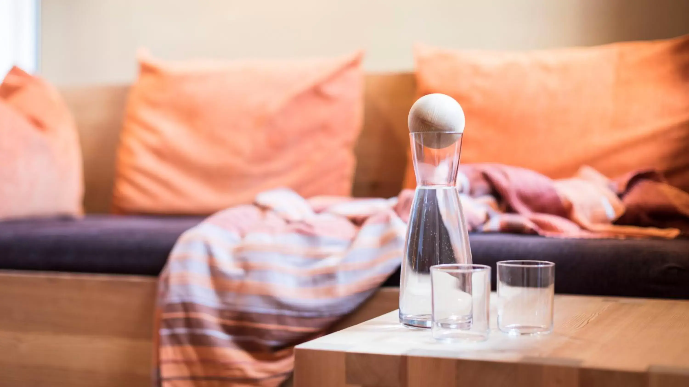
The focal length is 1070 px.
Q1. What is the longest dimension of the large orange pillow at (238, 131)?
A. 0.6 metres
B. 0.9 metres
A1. A

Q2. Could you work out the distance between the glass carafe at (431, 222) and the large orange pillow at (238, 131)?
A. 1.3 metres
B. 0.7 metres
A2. A

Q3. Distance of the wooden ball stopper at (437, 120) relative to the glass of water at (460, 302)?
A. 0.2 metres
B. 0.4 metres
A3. A

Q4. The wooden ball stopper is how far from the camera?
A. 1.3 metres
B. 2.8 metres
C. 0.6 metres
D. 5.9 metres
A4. A

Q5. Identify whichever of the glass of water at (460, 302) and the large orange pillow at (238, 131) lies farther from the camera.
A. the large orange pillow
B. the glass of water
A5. A

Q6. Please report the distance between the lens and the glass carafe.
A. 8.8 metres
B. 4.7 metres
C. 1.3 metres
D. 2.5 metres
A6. C

